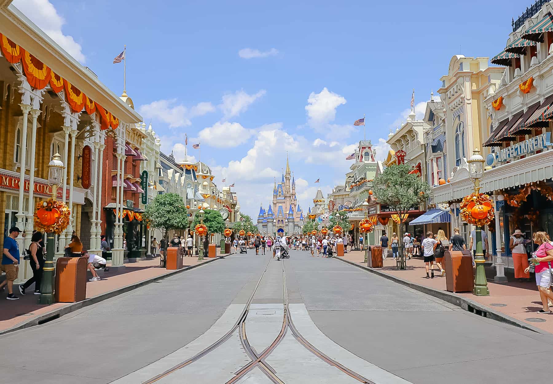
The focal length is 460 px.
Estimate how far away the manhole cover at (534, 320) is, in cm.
853.9
